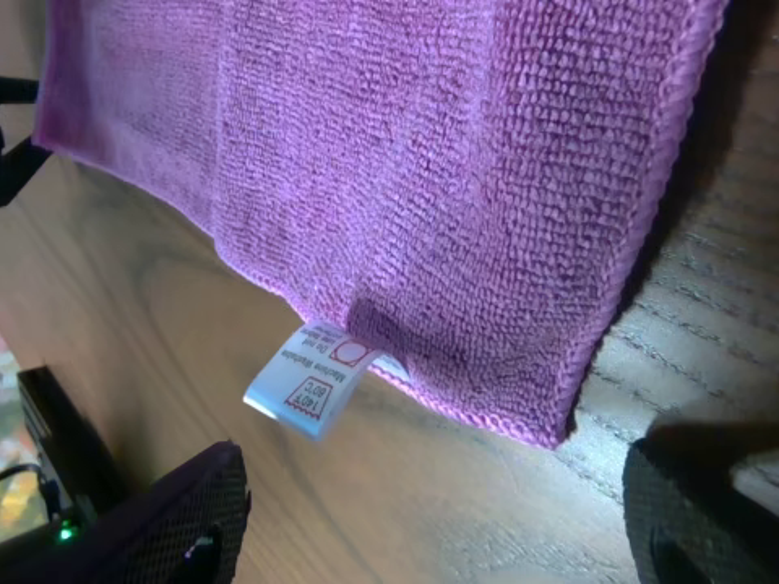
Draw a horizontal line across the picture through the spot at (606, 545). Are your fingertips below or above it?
above
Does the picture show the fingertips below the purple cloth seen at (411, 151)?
yes
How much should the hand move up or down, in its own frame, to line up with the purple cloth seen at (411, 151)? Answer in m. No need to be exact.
0.05 up
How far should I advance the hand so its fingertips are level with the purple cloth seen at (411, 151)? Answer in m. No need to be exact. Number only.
0.04
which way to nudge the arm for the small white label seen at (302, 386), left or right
left
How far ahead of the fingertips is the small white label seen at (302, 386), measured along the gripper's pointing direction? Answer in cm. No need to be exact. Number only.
1
